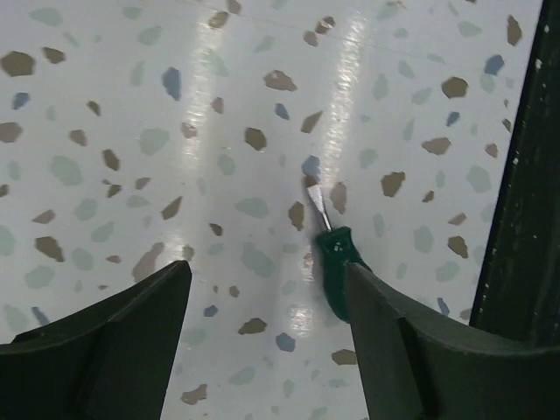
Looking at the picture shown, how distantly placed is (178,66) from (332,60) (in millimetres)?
97

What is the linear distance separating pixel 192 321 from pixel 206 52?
174 mm

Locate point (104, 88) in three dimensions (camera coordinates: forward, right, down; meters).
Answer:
(0.206, -0.110, -0.075)

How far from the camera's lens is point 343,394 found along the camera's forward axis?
0.248 m

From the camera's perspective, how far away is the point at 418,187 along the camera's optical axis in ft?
0.776

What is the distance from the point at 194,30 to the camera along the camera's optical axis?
0.208m

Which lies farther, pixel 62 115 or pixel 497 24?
pixel 497 24

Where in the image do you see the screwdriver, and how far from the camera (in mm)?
(337, 263), 210 mm

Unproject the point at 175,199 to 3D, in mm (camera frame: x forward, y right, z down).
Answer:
(218, -71, -9)

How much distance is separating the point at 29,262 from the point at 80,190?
0.056 m

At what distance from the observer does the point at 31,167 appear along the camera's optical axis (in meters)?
0.206

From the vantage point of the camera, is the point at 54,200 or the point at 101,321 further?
the point at 54,200

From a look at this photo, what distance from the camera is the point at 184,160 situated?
216 millimetres

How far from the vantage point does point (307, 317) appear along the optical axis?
0.781 feet

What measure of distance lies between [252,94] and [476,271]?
0.203m

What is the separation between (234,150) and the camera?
0.219 metres

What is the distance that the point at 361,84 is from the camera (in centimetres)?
22.4
